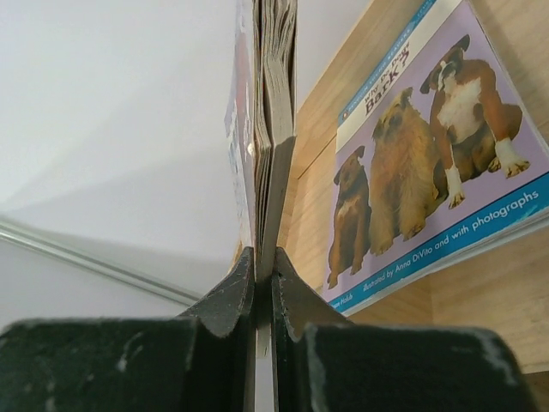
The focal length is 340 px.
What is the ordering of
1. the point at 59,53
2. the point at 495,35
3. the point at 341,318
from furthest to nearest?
the point at 59,53
the point at 495,35
the point at 341,318

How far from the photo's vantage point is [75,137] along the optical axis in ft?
1.680

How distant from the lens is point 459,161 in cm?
15.7

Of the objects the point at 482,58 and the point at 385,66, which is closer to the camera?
the point at 482,58

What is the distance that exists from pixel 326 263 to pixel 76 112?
1.427 ft

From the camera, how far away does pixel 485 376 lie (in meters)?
0.031

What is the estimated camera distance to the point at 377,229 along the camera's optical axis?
20.0 centimetres

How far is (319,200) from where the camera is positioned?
340mm

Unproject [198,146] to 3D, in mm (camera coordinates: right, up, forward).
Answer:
(-111, 92, 493)

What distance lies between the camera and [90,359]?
0.031 metres

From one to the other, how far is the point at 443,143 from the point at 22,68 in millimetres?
520

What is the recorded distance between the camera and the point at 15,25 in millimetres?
399

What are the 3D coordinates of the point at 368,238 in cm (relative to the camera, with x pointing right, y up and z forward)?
(5.8, -1.8, 20.6)

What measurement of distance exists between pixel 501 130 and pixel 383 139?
0.104m

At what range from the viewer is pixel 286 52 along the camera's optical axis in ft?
0.330

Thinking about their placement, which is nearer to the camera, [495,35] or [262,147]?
[262,147]

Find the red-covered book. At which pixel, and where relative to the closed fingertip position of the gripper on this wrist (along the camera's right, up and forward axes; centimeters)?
[272,111], offset (0.3, 4.9, -5.0)

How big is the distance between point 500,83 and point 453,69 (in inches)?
1.77

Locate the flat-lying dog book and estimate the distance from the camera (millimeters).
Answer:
(429, 146), 184 millimeters
